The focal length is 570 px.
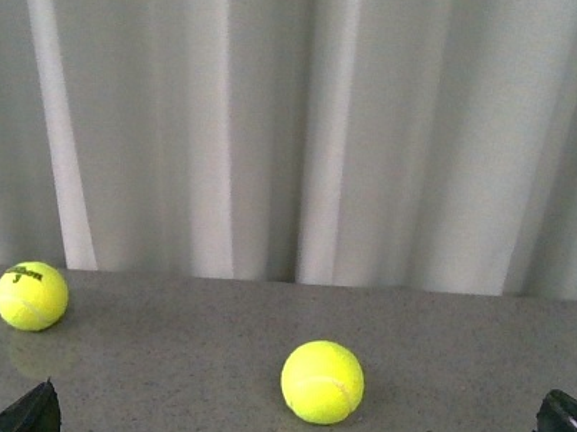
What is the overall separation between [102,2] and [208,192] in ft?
0.701

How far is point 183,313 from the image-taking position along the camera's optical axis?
0.602 metres

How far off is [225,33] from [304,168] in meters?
0.166

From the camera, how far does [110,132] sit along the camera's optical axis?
606 millimetres

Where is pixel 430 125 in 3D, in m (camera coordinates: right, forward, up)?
(0.145, 0.616, 0.092)

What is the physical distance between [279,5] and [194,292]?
0.313 meters

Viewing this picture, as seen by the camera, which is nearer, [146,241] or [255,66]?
[255,66]

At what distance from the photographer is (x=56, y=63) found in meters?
0.549

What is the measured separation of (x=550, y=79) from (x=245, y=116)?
29.0 centimetres

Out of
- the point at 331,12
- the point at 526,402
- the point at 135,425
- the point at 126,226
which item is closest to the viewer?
the point at 135,425

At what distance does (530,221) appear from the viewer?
2.177 feet

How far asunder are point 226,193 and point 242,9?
0.184 metres

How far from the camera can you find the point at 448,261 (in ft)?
2.224

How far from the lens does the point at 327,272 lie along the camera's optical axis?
66.7 centimetres

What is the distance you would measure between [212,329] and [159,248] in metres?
0.164

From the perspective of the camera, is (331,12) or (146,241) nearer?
(331,12)

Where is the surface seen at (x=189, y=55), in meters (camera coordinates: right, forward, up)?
(-0.098, 0.570, 0.157)

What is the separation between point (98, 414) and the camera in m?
0.457

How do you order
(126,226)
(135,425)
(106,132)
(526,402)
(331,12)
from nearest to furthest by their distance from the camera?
1. (135,425)
2. (526,402)
3. (331,12)
4. (106,132)
5. (126,226)

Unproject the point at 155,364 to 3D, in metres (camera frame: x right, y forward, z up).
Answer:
(-0.126, 0.521, -0.140)

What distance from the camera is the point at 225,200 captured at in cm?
62.2

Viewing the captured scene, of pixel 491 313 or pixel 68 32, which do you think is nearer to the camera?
pixel 68 32

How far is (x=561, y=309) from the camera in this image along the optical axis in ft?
2.160
